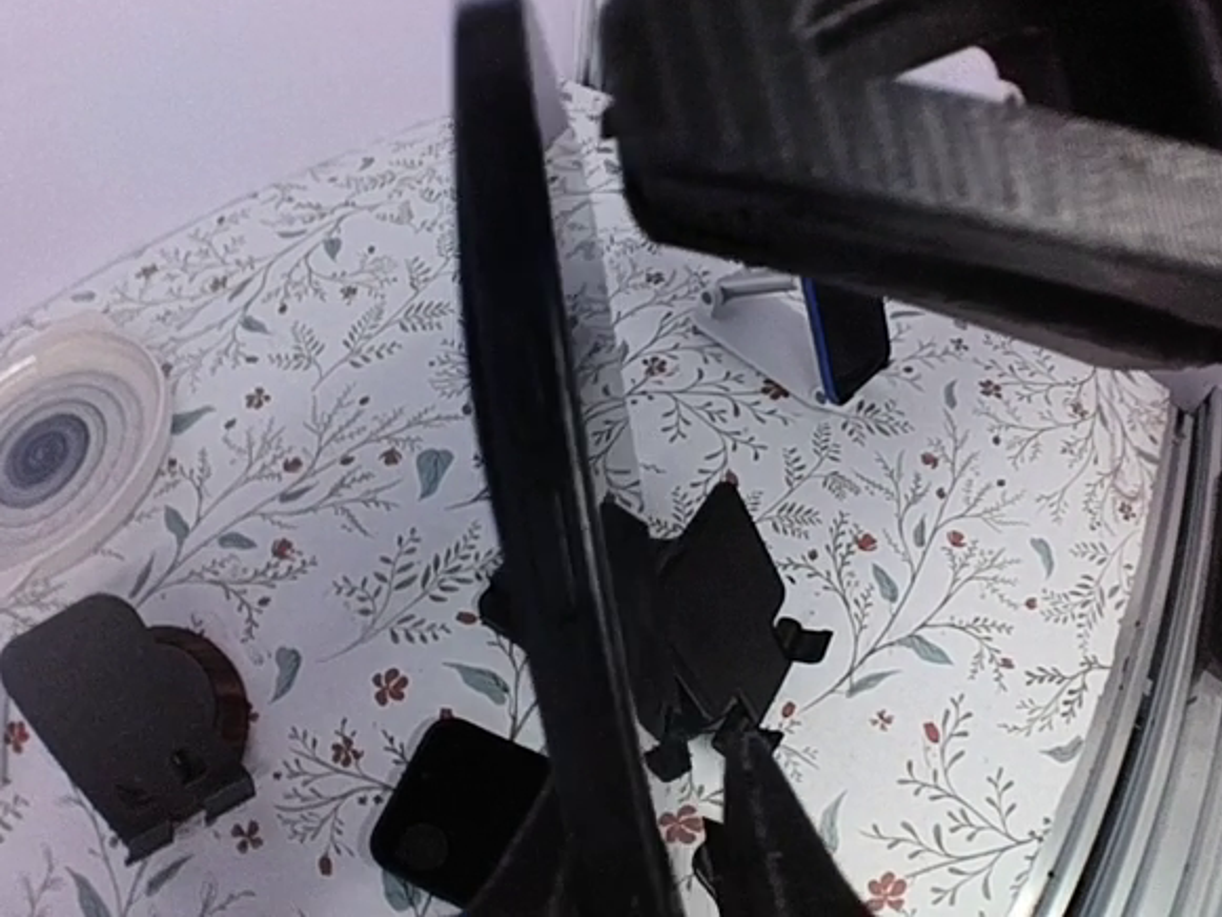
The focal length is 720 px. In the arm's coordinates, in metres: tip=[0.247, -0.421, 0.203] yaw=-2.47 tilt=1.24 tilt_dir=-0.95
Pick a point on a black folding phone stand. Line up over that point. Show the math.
Black folding phone stand: at (137, 707)
Where the gripper would land: (591, 898)
Error right in the image ≈ -0.178 m
Error up in the image ≈ 0.033 m
Image right, in the arm's axes = (cos(yaw), sin(yaw)) = (cos(-2.47), sin(-2.47)) = (-0.783, -0.622)
Image up, in the arm's axes = (-sin(yaw), cos(yaw)) = (0.622, -0.783)
Move = error right * image right + error up * image up = -0.178 * (-0.783, -0.622) + 0.033 * (0.622, -0.783) = (0.160, 0.085) m
New position = tip + move = (0.247, -0.421) + (0.160, 0.085) = (0.407, -0.336) m
Distance to move = sqrt(0.160^2 + 0.085^2) = 0.181 m
Already lined up (within 0.02 m)? 0.181 >= 0.02, so no
